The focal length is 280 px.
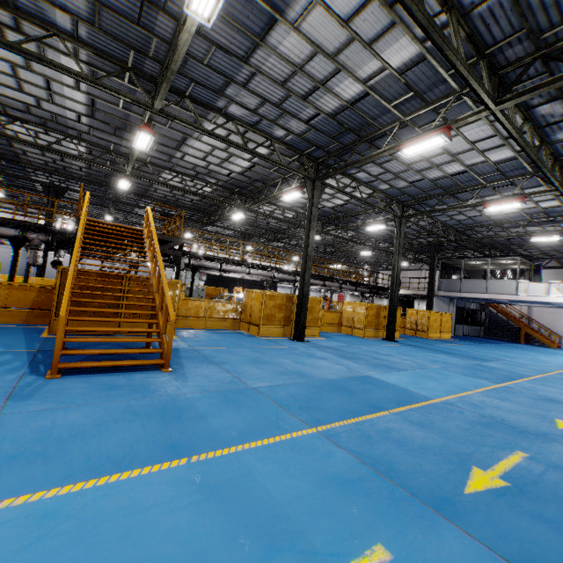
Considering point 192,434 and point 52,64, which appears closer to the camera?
point 192,434

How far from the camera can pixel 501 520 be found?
292cm

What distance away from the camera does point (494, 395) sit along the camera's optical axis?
7.76m

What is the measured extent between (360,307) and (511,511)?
632 inches

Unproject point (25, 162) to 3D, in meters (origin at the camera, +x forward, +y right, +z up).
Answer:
(19.14, -17.38, 8.10)

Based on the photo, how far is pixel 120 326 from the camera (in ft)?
34.0

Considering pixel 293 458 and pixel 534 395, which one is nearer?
pixel 293 458

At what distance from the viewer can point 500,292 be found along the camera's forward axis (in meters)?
22.8

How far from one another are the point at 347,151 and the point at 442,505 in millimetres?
13418

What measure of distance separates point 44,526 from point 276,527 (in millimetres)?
1897

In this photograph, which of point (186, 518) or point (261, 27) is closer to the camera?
point (186, 518)

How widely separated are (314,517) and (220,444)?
157 centimetres

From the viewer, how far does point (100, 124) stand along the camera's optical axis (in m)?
13.3

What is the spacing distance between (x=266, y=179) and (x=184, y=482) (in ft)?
55.4

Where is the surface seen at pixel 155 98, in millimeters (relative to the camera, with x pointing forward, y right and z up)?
(9703, -4351, 6322)

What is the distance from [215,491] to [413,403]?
198 inches

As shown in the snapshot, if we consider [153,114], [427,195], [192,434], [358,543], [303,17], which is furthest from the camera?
[427,195]

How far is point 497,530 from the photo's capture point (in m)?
2.78

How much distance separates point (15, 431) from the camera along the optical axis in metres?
3.54

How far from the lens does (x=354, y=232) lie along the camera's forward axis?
27.4 metres

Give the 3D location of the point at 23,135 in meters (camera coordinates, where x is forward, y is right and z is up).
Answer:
(15.35, -14.08, 7.94)

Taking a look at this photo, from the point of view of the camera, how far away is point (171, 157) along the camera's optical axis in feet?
52.0

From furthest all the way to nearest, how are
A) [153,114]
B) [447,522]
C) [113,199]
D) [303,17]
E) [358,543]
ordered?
[113,199], [153,114], [303,17], [447,522], [358,543]
